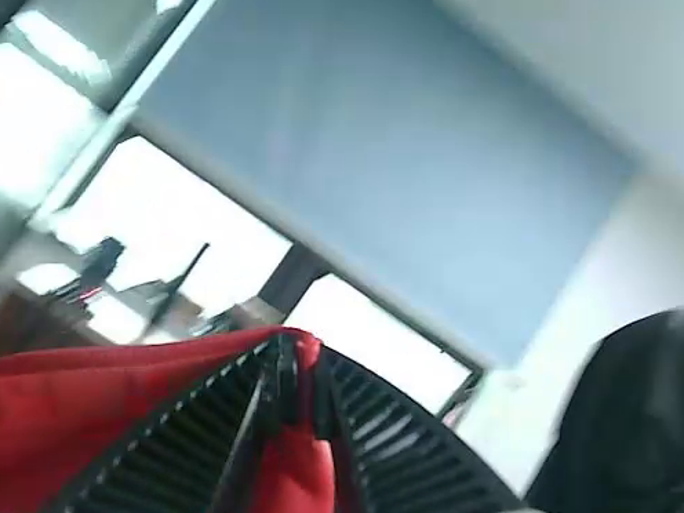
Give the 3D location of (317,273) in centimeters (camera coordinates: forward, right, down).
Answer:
(257.7, -10.0, 7.2)

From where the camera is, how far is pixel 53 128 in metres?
2.332

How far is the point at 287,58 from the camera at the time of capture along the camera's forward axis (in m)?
2.517

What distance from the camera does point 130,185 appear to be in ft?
8.043

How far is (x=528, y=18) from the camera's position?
8.085ft

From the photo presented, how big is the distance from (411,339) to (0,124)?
179.6cm

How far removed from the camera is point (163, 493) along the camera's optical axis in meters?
0.087

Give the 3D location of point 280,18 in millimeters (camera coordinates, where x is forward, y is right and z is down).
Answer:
(2519, -247, -957)

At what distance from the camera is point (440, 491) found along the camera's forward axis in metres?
0.087

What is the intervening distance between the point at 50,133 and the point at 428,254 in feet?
5.057

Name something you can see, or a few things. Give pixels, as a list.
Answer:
- red shirt (6, 443)

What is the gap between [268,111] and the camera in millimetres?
2496

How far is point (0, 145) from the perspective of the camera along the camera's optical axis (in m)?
2.278

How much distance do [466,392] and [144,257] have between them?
146.1 centimetres

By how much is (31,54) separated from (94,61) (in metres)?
0.220
